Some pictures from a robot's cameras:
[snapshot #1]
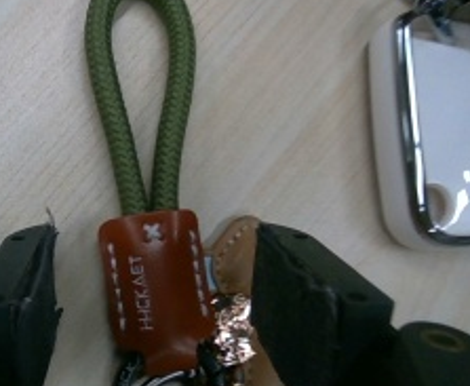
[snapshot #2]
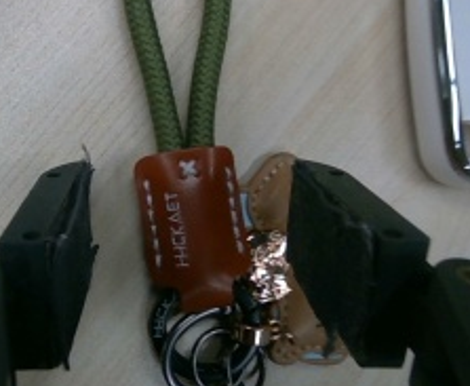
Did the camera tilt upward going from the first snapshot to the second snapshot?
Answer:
no
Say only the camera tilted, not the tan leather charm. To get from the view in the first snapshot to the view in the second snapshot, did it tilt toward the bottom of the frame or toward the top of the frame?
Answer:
toward the bottom of the frame
